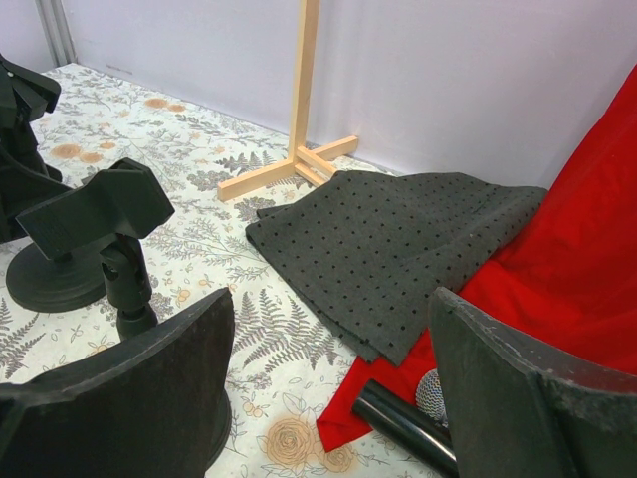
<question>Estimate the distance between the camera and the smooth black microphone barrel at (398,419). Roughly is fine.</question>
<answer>35cm.</answer>
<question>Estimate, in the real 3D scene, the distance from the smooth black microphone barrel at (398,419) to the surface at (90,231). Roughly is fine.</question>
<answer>27cm.</answer>
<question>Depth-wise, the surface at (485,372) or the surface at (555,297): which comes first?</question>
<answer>The surface at (485,372).</answer>
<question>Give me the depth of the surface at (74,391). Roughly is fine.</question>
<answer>6cm.</answer>
